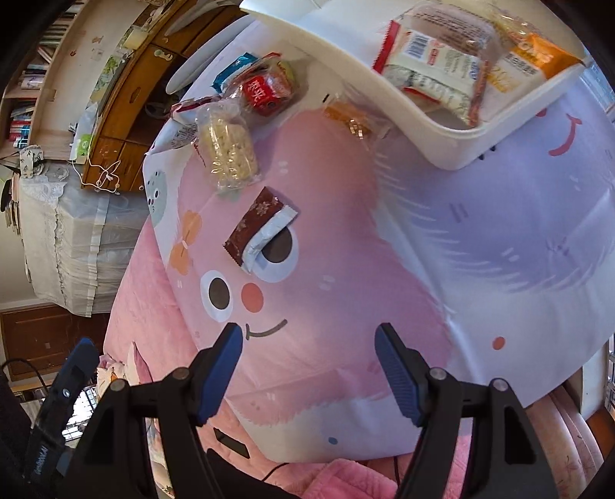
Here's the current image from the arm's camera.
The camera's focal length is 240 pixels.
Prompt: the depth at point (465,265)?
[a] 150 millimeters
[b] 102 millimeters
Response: [a] 150 millimeters

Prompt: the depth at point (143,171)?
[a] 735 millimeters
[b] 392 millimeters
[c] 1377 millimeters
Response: [b] 392 millimeters

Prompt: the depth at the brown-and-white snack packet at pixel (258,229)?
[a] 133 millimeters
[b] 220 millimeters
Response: [b] 220 millimeters

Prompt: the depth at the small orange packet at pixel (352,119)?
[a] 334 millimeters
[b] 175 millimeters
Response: [b] 175 millimeters

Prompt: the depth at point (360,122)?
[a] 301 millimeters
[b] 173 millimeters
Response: [b] 173 millimeters

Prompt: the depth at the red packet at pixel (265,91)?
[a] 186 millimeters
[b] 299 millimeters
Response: [a] 186 millimeters

